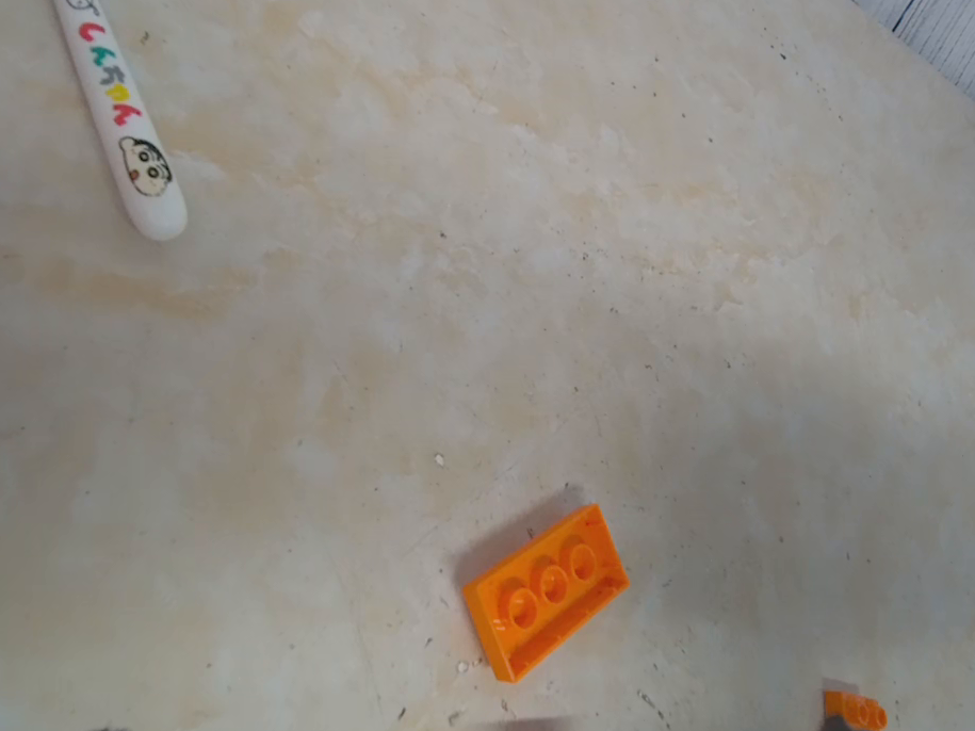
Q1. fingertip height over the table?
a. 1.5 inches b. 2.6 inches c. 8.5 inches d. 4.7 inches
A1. d

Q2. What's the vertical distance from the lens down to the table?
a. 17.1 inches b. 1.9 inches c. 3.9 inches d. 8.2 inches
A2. d

